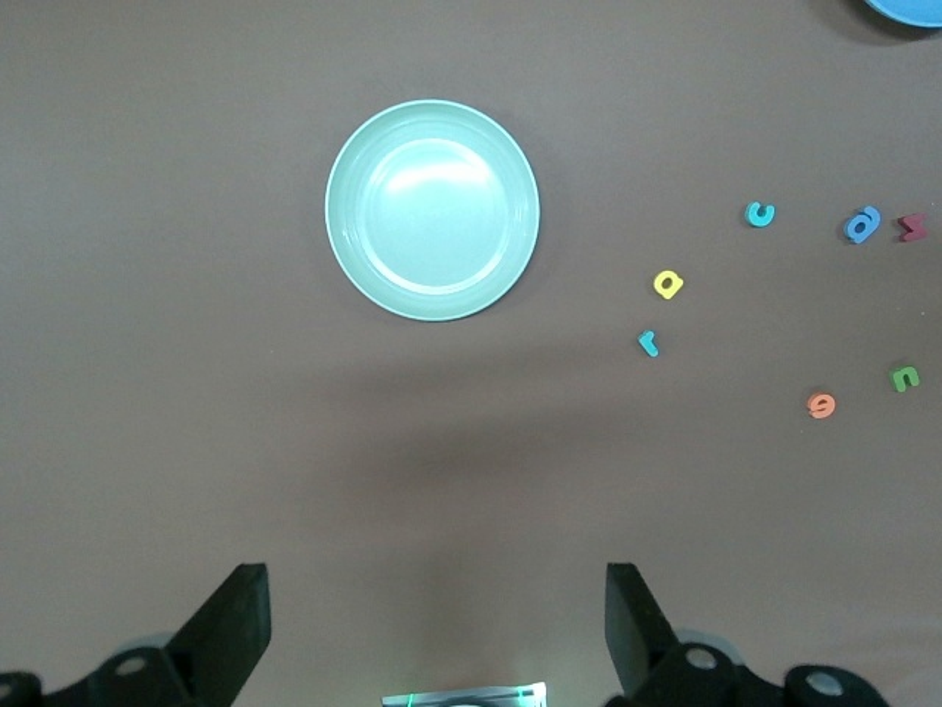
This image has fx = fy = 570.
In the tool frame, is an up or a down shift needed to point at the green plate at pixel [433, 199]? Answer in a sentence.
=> To aim directly at the green plate at pixel [433, 199], the end effector must shift, in its own frame, up.
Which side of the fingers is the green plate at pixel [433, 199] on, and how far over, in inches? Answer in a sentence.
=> Measured left/right from the fingertips, the green plate at pixel [433, 199] sits 1.2 in left.
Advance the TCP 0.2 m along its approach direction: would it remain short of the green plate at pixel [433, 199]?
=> yes
